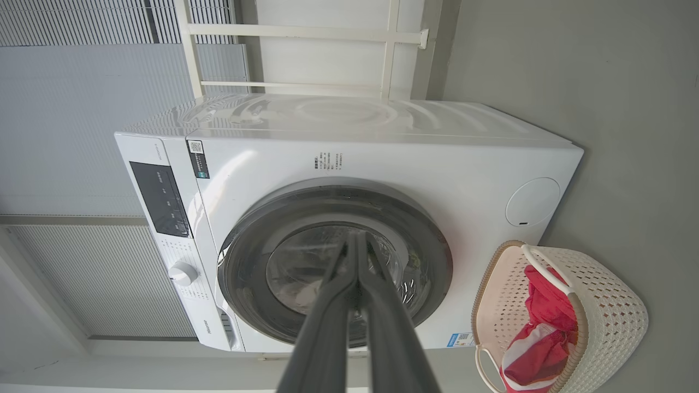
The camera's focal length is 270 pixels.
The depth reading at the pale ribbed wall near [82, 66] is 94.3 cm.
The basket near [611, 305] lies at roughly 33.1 cm from the camera.
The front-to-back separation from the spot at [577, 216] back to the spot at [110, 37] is 45.4 cm.
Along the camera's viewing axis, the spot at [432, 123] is 50.9 cm out.
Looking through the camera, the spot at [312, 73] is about 104.3 cm away.
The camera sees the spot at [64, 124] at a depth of 105.0 cm.
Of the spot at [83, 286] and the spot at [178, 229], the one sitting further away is the spot at [83, 286].
